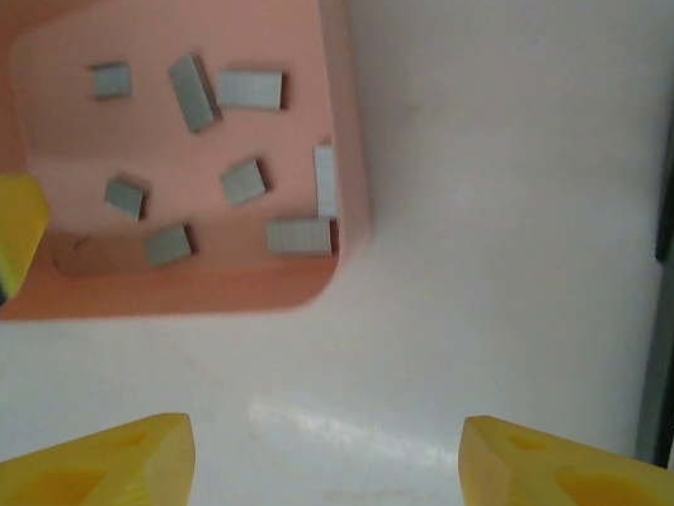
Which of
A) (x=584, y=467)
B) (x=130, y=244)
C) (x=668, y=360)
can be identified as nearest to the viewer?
(x=584, y=467)

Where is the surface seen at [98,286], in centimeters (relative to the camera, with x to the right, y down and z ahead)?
(-10.7, 1.5, 21.9)

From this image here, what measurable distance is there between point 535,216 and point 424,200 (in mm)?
34

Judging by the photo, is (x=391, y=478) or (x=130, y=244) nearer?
(x=391, y=478)

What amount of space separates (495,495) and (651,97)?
0.386ft

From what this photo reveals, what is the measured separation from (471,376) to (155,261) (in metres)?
0.13

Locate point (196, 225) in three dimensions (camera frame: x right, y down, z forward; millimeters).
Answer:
(-57, -11, 200)

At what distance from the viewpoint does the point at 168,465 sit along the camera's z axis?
0.08 m

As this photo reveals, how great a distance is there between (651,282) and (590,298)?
16 millimetres

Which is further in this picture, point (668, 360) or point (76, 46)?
point (76, 46)

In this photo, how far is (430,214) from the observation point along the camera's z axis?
0.17 m

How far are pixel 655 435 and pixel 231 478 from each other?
0.16 meters

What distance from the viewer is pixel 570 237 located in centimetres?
15.1

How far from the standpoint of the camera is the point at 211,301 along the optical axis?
0.19m

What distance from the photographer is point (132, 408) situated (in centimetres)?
23.2

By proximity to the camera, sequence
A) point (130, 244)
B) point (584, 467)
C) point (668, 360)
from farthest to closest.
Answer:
1. point (130, 244)
2. point (668, 360)
3. point (584, 467)

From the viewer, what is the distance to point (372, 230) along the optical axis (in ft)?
0.57

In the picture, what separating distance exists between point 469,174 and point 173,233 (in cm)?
11.8

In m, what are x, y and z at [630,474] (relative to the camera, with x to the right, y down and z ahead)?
(0.041, 0.031, 0.069)

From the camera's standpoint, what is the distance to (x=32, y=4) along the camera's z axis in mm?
201

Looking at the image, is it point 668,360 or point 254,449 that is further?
point 254,449

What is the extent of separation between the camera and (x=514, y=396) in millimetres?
165

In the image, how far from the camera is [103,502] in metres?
0.06
